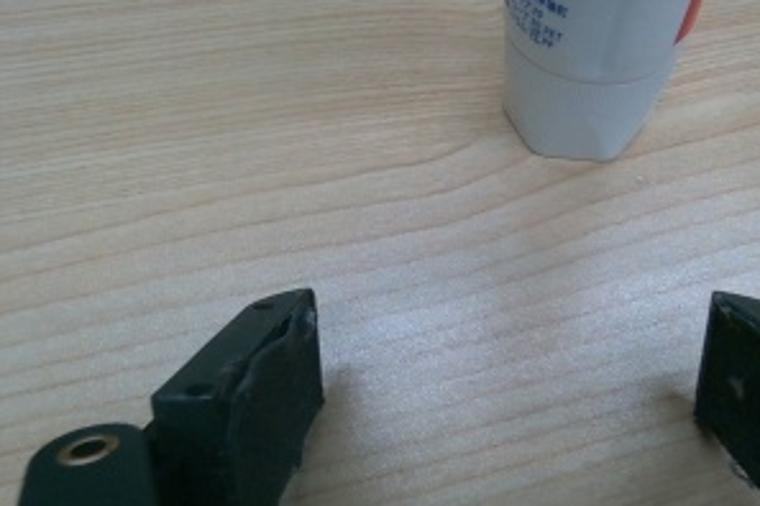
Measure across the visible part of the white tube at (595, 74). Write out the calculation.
Physical span ≈ 3.4 cm
Opposite edges: (507, 74), (669, 74)
Apparent span = 669 − 507 = 162 px
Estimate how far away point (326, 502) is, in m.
0.098
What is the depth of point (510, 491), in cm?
9.9
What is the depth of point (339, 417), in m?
0.105
